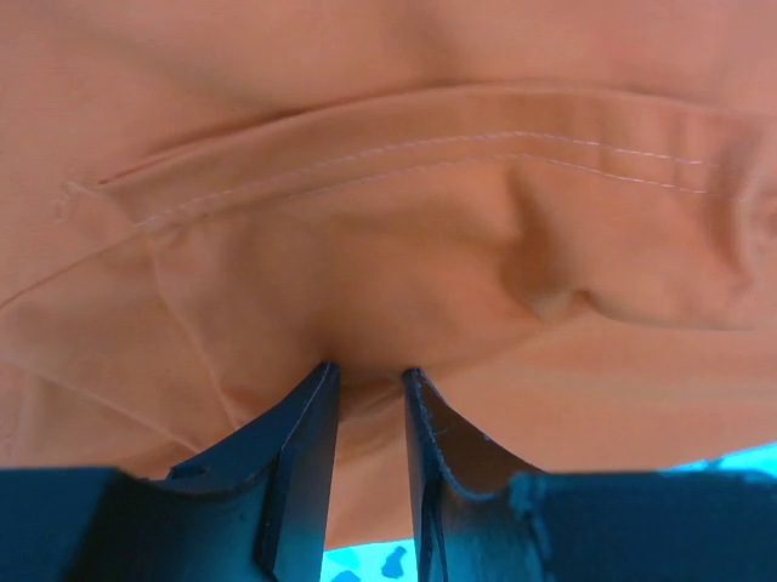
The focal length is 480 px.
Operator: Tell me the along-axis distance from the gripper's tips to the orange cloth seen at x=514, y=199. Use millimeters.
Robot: 32
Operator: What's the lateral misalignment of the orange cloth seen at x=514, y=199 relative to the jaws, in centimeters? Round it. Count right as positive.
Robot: +4
